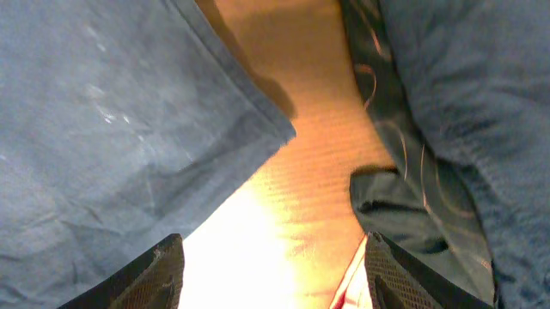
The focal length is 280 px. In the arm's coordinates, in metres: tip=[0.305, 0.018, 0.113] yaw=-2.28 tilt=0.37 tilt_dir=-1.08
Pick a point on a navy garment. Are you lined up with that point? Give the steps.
Navy garment: pixel (142, 127)
Going straight down, the gripper lands at: (251, 184)
Gap right in the image ~ -0.079 m
Gap up in the image ~ 0.044 m
Image right, in the arm's axes = (cos(yaw), sin(yaw)) = (cos(-2.28), sin(-2.28)) = (-0.651, -0.759)
Image up, in the arm's axes = (-sin(yaw), cos(yaw)) = (0.759, -0.651)
Move = gap right * image right + gap up * image up = -0.079 * (-0.651, -0.759) + 0.044 * (0.759, -0.651) = (0.085, 0.031) m
Goal = tip + move = (0.305, 0.018) + (0.085, 0.031) = (0.390, 0.049) m
Distance to move = sqrt(0.085**2 + 0.031**2) = 0.090 m
Lined up (within 0.02 m)? 0.090 >= 0.02, so no
